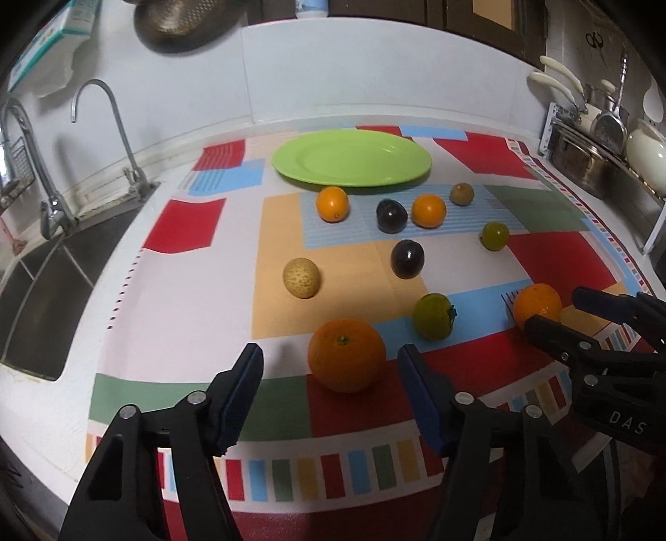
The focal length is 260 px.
[INFO] true distance the stemless orange fruit seen at (331, 199) to the green plate seen at (352, 158): 15.2cm.
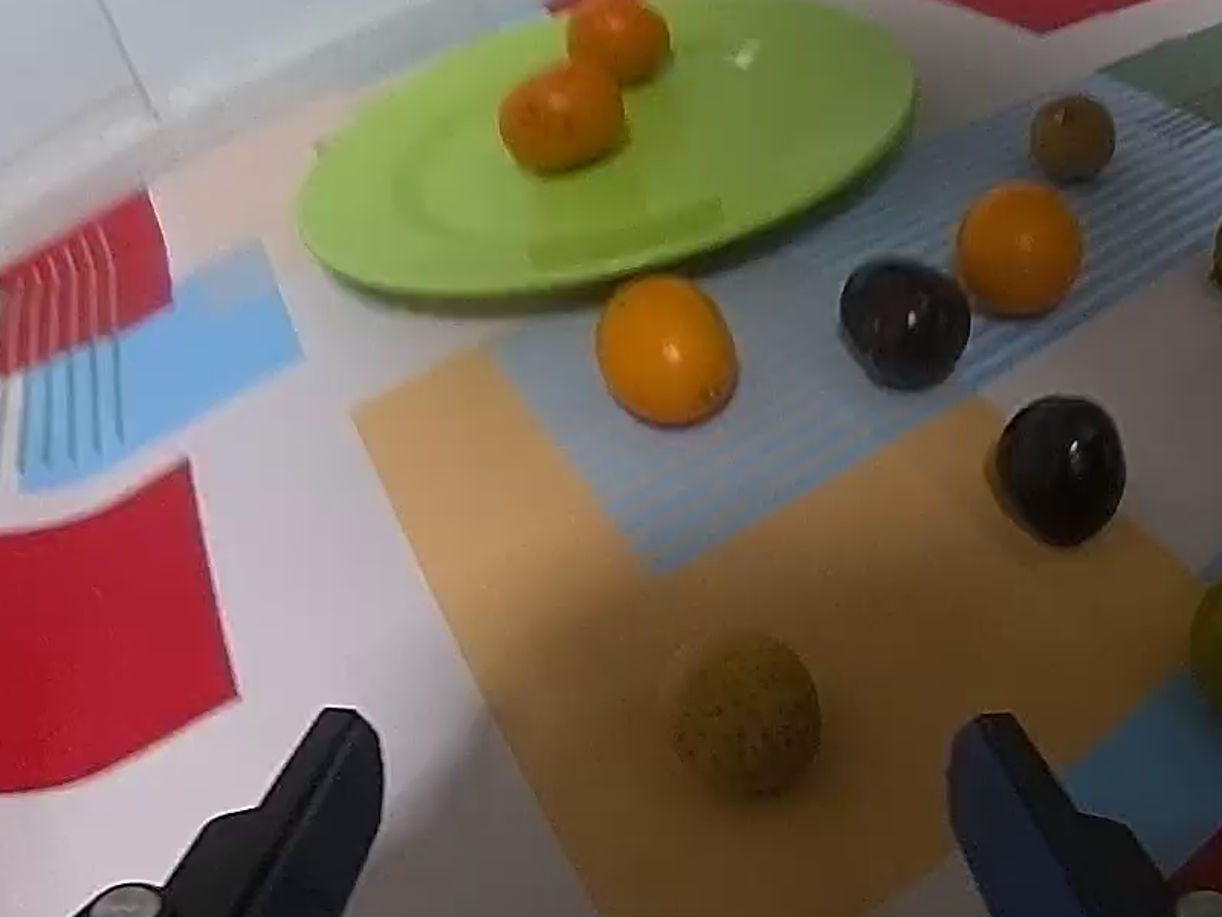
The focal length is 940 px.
[INFO] true distance the stemless orange fruit seen at (669, 362) to the round lime-green plastic plate seen at (779, 101): 15.8cm.
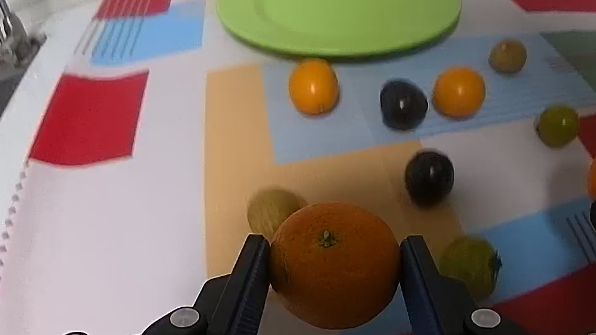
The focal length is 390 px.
[INFO] true distance the green plate seen at (330, 1) to the stemless orange fruit seen at (312, 81): 14.5cm.
